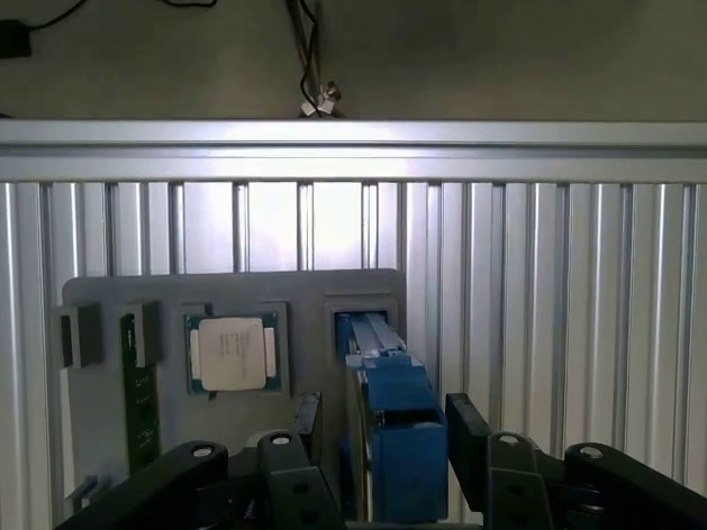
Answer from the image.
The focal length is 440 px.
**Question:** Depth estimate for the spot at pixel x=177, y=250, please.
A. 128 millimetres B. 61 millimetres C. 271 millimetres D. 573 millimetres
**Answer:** C.

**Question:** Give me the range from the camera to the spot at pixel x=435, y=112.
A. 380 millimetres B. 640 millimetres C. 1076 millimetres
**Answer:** C.

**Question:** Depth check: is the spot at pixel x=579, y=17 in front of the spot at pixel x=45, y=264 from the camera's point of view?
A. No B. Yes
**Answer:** A.

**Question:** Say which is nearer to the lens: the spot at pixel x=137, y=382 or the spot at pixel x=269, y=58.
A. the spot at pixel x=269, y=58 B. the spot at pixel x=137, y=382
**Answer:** B.

